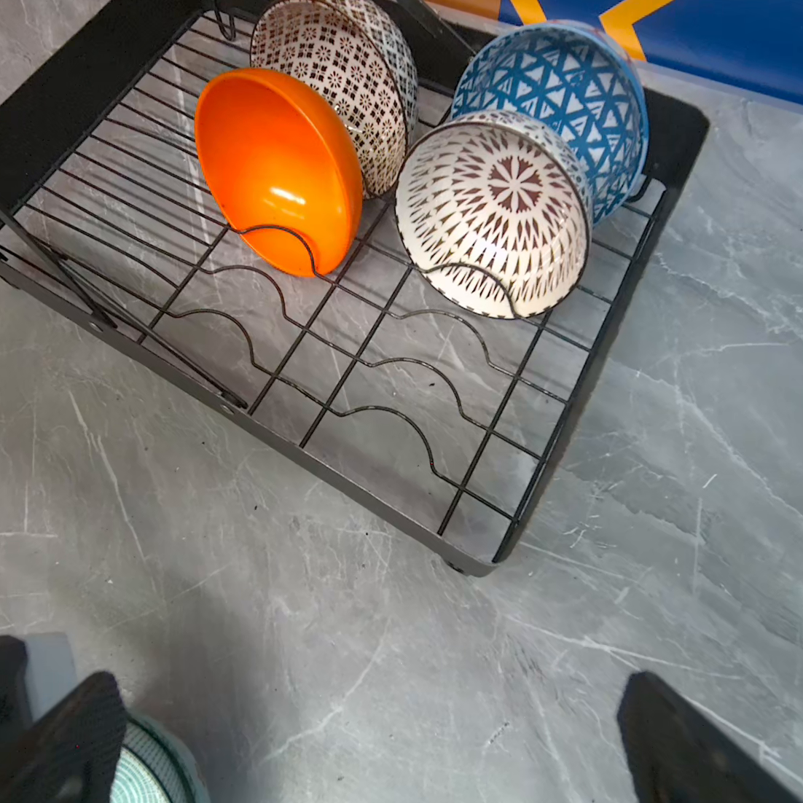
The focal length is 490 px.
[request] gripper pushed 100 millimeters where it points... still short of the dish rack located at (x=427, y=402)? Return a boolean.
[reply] True
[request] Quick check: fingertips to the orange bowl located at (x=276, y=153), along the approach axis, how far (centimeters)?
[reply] 28.3 centimeters
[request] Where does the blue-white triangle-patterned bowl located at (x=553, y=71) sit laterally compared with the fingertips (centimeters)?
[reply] Right 11.1 centimeters
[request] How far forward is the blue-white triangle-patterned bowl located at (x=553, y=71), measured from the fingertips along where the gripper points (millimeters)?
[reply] 294 millimeters
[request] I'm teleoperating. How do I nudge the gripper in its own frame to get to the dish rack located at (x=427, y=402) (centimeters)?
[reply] Right 3.4 centimeters; down 4.5 centimeters; forward 21.9 centimeters
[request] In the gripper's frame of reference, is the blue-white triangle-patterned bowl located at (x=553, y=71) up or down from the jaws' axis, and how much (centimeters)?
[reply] Up 12.9 centimeters
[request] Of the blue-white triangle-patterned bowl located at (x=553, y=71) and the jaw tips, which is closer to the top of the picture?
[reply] The blue-white triangle-patterned bowl located at (x=553, y=71)
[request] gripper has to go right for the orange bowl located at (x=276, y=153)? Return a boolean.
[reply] False
